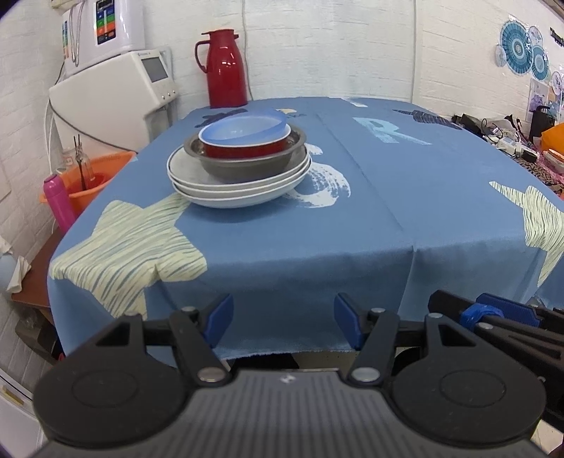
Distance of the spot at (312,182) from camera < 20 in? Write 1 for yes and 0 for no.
1
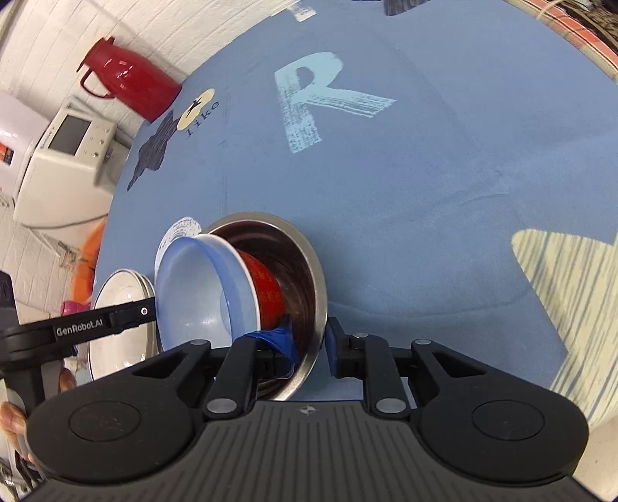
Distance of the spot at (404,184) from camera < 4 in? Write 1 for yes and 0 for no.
0
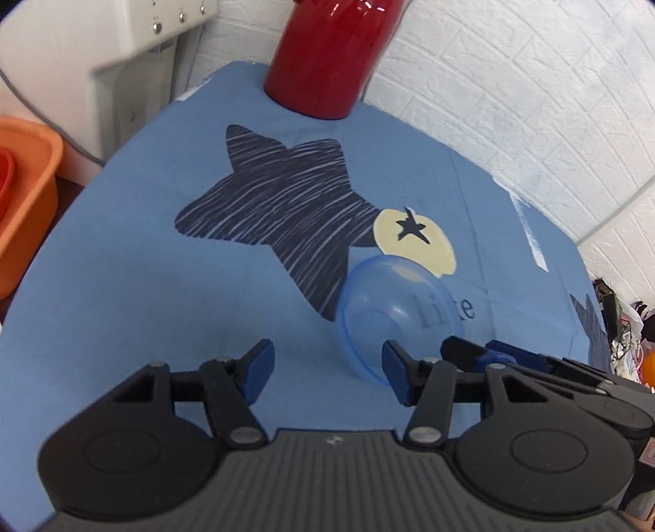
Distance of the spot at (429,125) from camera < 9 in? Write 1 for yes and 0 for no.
0
